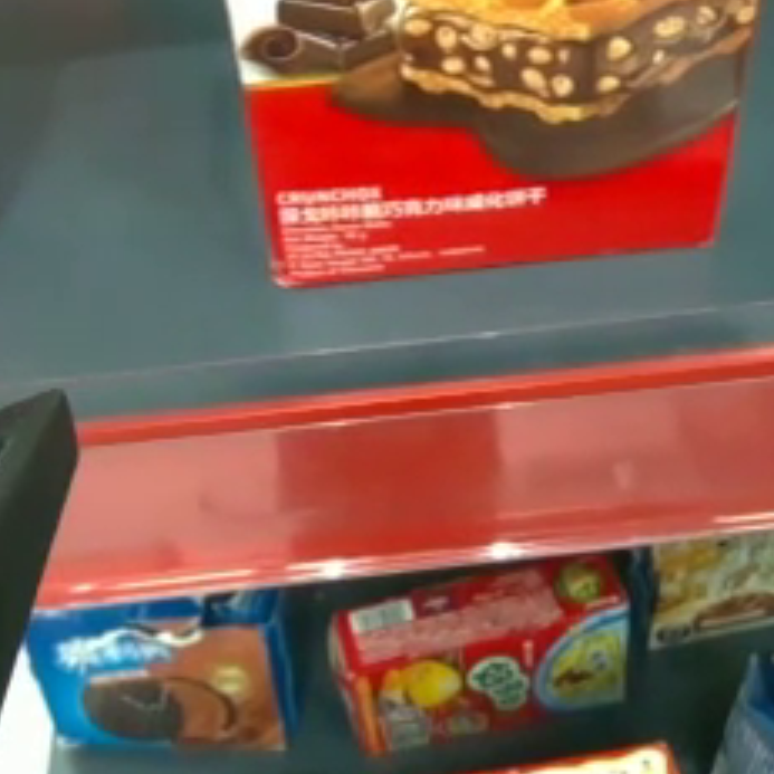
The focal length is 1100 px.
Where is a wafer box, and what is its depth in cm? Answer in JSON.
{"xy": [497, 35], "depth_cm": 18.7}
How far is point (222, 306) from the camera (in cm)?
22.4
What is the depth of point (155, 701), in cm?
54.2
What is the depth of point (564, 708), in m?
0.554
